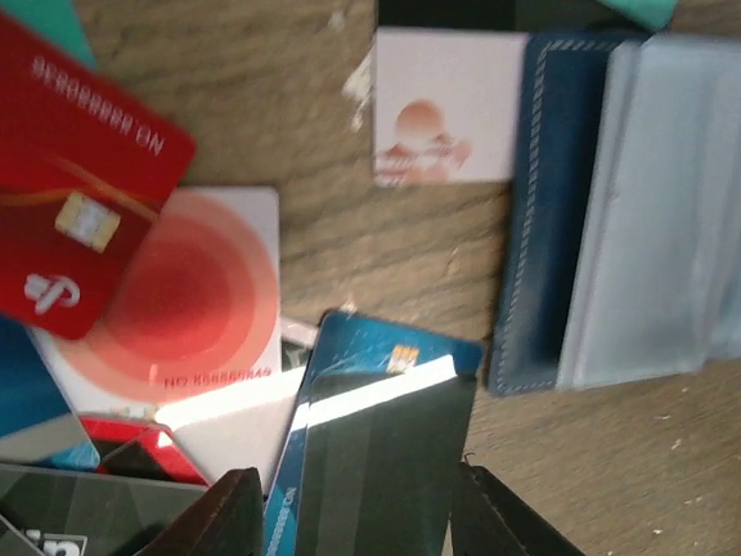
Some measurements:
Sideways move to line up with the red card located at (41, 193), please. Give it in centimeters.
For the red card located at (41, 193): 6.6 centimeters to the left.
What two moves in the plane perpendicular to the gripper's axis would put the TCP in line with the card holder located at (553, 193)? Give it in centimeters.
In the end effector's frame, pointing the fingers straight at the card holder located at (553, 193) calls for a shift of 5.4 centimeters to the right and 4.3 centimeters up.
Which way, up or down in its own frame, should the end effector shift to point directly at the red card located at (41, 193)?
For pointing at the red card located at (41, 193), the required vertical shift in the gripper's own frame is up.
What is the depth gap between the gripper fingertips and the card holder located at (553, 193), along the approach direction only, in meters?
About 0.067 meters, forward only.
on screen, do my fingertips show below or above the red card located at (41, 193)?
In the image, the fingertips are below the red card located at (41, 193).
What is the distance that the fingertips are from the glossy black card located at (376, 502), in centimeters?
The glossy black card located at (376, 502) is 7.3 centimeters away.
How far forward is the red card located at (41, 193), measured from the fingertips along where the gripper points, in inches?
Close to 1.3 inches.
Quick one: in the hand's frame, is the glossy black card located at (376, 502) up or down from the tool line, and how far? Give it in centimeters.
In the end effector's frame, the vertical correction needed to align with the glossy black card located at (376, 502) is 5.2 centimeters down.
